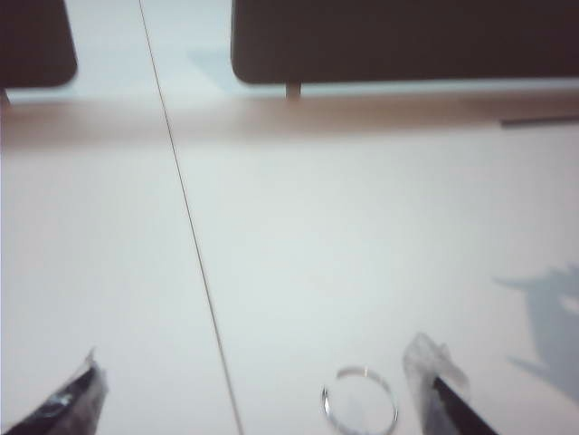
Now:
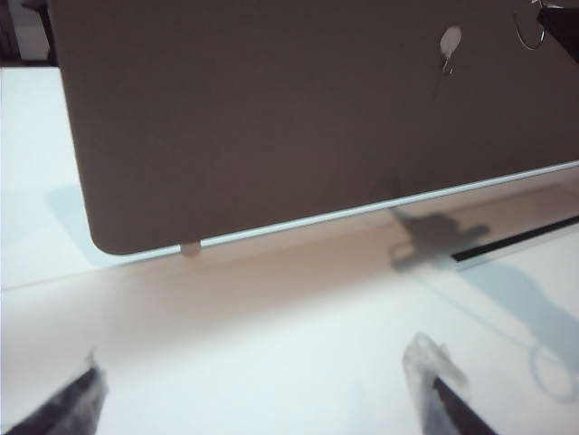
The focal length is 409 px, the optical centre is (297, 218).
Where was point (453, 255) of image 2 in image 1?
[502, 120]
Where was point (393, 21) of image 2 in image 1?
out of view
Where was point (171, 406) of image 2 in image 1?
[287, 166]
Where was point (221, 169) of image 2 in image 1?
[326, 21]
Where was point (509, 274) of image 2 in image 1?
[547, 139]
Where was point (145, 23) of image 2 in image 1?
out of view
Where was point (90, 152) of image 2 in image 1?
out of view
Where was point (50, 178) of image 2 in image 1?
[185, 45]
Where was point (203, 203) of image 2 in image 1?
[309, 50]
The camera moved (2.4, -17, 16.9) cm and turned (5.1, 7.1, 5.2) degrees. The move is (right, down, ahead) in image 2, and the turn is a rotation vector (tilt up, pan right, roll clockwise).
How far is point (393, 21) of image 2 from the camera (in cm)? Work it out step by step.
In image 1: out of view, so can't triangulate
Depth by eye ≈ 42.5 cm
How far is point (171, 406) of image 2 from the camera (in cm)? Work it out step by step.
In image 1: (287, 166)
Lens distortion: small
With the camera's turn undone = (287, 166) rotated by (-5.1, -7.1, -5.2) degrees = (233, 206)
Disparity in y = 206 − 406 = -200 px
Pixels from centre = 206 − 218 = -12 px
Depth = (focal length × move down − pixels from centre × move ahead) / disparity = (409 × (-17) − (-12) × 16.9) / (-200) = (-6953 − (-202.8)) / (-200) = -6750.2 / (-200) = 33.8 cm
